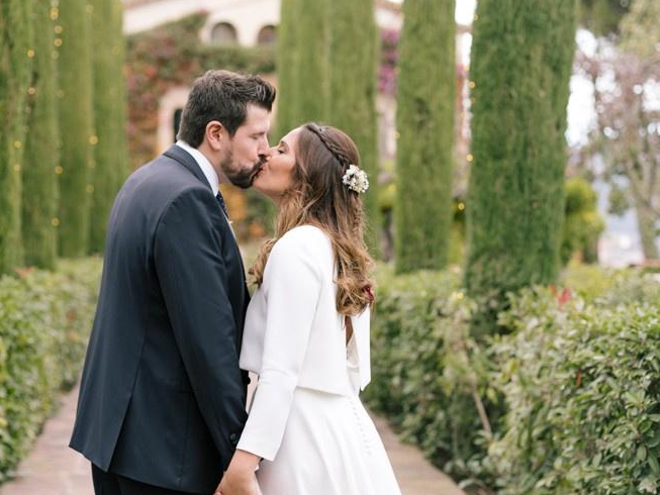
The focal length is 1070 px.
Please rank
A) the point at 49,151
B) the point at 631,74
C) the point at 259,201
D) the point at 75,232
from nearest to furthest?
the point at 49,151, the point at 75,232, the point at 631,74, the point at 259,201

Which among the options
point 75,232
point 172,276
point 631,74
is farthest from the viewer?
point 631,74

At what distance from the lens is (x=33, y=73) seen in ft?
35.0

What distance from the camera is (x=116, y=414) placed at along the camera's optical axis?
9.28 ft

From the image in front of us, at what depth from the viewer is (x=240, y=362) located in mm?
2923

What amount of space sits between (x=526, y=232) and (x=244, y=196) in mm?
23792

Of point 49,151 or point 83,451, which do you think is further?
point 49,151

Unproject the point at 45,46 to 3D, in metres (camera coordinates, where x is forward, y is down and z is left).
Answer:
(10.79, -2.07, 2.92)

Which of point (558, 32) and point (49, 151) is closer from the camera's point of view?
point (558, 32)

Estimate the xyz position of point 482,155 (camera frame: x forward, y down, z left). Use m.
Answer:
(7.13, -0.61, -1.01)

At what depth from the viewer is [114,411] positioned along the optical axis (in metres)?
2.83

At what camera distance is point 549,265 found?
713cm

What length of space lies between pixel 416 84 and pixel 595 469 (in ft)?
22.7

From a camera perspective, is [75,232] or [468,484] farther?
[75,232]

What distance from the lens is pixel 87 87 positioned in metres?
14.5

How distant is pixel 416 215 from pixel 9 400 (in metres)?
5.15

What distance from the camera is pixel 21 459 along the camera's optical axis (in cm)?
718

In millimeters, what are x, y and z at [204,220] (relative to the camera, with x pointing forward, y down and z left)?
(2787, -70, 329)

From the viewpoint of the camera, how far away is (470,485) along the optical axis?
7000mm

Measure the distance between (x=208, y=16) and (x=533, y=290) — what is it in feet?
91.8

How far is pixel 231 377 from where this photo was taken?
2.75 metres

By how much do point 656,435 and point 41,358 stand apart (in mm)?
5406

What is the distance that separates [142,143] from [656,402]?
94.8ft
